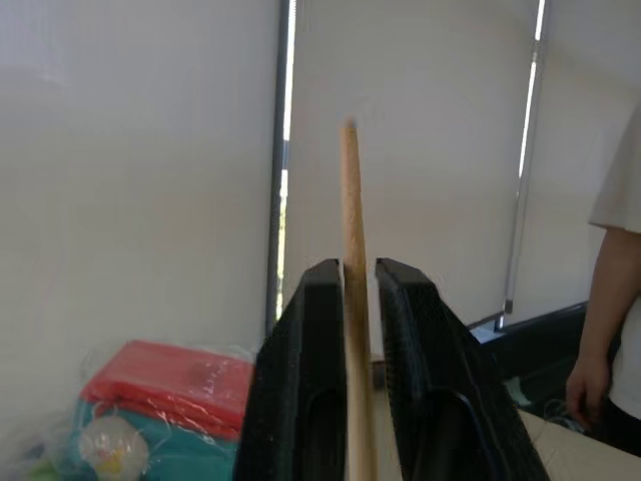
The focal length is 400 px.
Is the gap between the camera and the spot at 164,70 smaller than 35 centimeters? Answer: no
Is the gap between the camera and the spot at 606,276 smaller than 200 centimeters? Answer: yes
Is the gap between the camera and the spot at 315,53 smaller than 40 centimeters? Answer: no
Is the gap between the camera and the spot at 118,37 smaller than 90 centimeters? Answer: yes
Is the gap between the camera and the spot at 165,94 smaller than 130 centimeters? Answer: yes
